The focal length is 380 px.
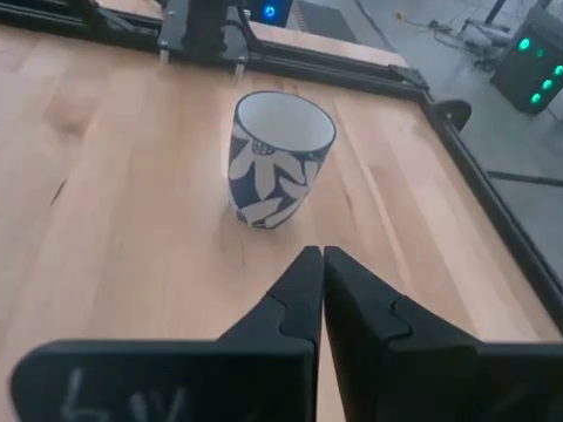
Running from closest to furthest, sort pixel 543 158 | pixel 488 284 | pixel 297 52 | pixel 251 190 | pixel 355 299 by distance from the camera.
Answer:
pixel 355 299, pixel 251 190, pixel 488 284, pixel 297 52, pixel 543 158

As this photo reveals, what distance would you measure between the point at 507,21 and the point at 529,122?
6.361 ft

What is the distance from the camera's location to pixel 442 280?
38.3cm

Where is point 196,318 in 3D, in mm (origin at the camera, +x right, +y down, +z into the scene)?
(-65, 82, 291)

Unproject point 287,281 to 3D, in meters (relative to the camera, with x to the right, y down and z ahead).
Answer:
(0.001, 0.016, 0.083)

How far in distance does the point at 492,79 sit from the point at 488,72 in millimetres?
213

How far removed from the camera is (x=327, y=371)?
11.34 inches

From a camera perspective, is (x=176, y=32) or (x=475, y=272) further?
(x=176, y=32)

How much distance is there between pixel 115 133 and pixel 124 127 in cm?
1.4

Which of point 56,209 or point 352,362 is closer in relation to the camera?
point 352,362

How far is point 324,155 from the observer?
12.10 inches

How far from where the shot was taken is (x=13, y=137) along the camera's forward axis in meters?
0.369

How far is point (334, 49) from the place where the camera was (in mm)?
712

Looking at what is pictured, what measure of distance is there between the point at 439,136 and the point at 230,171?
39.8 centimetres

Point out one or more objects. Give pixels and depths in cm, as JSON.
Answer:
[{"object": "blue-and-white mug", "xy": [279, 158], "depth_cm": 29.1}]

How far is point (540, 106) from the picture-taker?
332.5 centimetres

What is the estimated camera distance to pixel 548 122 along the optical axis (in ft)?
10.673

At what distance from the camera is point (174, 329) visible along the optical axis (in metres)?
0.280
